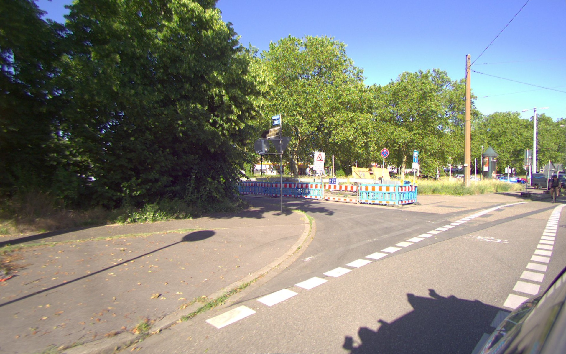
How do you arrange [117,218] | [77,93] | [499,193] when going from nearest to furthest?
[117,218] < [77,93] < [499,193]

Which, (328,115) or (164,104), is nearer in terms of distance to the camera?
(164,104)

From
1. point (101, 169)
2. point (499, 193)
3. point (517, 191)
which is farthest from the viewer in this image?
point (517, 191)

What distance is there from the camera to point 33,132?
8592 millimetres

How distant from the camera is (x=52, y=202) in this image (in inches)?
303

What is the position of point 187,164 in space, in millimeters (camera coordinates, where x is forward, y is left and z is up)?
(10530, 3297, 322)

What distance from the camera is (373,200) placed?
1561cm

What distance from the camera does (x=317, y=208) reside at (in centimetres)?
1353

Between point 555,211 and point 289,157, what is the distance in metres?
41.9

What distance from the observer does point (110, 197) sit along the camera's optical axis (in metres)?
8.82

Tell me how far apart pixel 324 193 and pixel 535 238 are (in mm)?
15550

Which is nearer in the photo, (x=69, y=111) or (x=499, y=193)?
(x=69, y=111)

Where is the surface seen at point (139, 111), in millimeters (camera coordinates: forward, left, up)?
(8801, 4189, 1782)

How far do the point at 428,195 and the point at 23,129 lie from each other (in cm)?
2099

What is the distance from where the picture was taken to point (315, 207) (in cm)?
1379

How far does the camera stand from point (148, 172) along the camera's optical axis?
30.0 ft

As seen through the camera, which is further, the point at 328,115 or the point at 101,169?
the point at 328,115

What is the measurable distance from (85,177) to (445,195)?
816 inches

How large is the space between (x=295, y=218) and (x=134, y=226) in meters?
4.88

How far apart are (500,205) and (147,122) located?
657 inches

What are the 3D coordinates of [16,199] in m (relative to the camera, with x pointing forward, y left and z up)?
(7.41, 6.64, -0.63)

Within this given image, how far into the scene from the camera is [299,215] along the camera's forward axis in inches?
406

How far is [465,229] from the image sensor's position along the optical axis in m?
8.18
